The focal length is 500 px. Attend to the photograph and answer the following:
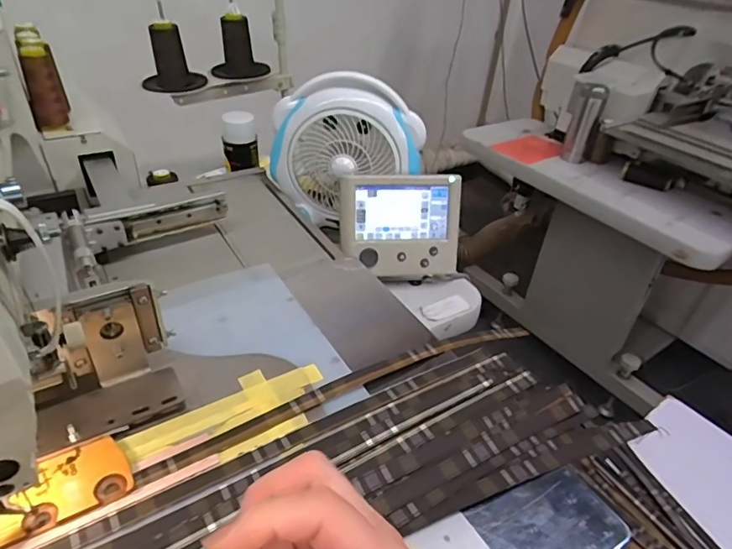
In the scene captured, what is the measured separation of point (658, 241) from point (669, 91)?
58.6 centimetres

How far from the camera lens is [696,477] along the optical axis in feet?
3.017

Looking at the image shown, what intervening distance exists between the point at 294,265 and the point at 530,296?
4.080 ft

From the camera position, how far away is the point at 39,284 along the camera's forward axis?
0.476 meters

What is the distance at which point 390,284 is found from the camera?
85.0cm

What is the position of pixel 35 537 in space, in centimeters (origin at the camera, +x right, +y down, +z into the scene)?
(-24.8, 19.8, 37.7)

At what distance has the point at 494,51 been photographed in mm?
2534

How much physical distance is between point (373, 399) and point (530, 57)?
2.468 meters

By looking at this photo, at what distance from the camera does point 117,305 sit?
0.448 metres

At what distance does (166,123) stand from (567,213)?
1.030m

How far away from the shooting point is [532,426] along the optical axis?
0.488 metres

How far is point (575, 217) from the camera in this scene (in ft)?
4.418

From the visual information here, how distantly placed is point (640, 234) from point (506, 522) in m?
0.944

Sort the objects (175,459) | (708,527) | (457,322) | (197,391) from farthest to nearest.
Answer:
(708,527) > (457,322) > (197,391) > (175,459)

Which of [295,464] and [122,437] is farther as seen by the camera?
[122,437]

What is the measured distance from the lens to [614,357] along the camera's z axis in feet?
5.037

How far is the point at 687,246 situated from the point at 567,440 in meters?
0.774

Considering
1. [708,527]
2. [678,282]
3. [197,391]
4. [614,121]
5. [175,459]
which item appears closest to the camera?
[175,459]

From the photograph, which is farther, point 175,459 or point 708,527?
point 708,527

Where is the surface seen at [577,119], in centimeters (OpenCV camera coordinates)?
(59.1, -43.4, 140.6)

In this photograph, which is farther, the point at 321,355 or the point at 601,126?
the point at 601,126

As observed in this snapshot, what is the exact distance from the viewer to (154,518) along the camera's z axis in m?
0.395

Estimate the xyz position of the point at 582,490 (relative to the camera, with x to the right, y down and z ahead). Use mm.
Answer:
(191, 191, 443)
